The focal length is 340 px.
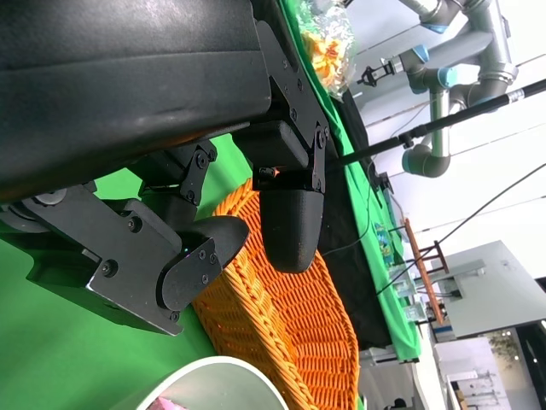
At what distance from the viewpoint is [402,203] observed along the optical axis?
1971 millimetres

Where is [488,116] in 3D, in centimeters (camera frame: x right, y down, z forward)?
(107.6, -45.8, 170.0)

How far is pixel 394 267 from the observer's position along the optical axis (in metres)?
1.001

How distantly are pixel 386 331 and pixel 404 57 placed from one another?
99.4 centimetres

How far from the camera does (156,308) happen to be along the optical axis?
0.092 meters

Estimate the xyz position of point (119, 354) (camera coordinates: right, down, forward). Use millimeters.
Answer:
(-115, 106, 238)

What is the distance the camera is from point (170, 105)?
0.066 metres

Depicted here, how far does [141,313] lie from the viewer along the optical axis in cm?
8.8

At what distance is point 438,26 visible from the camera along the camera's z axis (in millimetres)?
1361

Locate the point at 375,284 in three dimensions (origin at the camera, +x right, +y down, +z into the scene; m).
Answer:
(0.282, 0.231, 0.976)

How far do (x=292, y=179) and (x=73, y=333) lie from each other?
0.185 m

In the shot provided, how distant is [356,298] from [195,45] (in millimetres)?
1013

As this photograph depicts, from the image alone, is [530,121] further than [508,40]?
Yes

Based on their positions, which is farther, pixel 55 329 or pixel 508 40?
pixel 508 40

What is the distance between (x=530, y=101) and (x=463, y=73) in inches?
16.40

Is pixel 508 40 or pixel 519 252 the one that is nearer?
pixel 508 40

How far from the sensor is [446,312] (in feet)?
4.489

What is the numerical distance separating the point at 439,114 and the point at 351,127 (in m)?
0.403

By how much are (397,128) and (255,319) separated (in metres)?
1.745

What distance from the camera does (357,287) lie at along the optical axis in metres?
0.989

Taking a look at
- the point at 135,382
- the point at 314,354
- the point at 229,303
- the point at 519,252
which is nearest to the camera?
the point at 135,382

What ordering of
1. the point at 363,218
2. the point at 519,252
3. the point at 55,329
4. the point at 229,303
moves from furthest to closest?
the point at 519,252 > the point at 363,218 > the point at 229,303 > the point at 55,329

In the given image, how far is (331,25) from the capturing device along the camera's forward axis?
814 millimetres
